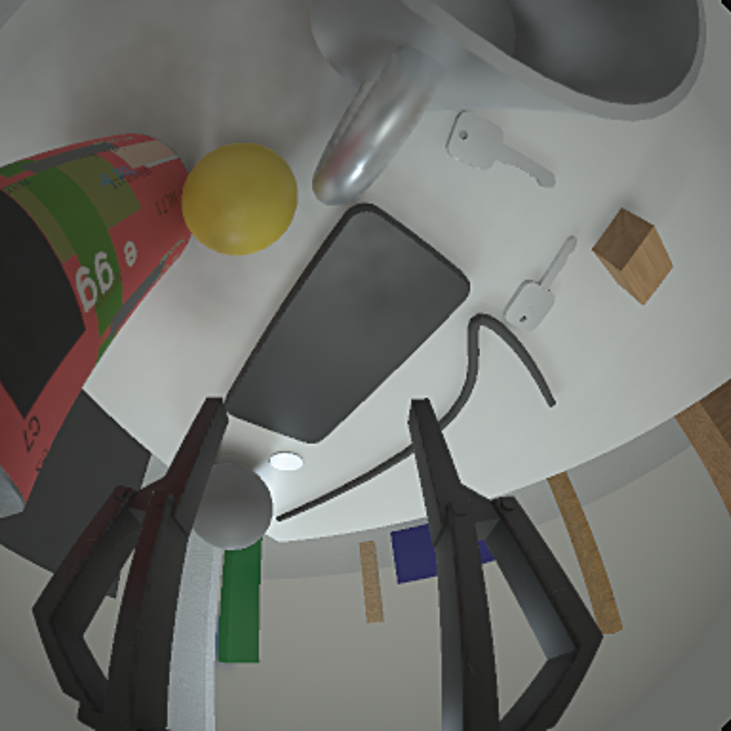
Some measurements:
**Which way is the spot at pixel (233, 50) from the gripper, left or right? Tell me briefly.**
The answer is left.

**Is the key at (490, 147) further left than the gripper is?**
nope

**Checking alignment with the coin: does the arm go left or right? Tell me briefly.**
The answer is left.

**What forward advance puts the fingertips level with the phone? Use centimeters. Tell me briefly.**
Roughly 4.0 centimeters ahead of the tips.

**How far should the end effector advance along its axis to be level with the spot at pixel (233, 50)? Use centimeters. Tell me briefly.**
Around 2.8 centimeters to go.

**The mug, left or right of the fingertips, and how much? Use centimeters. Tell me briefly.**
Approximately 2.8 centimeters to the right.

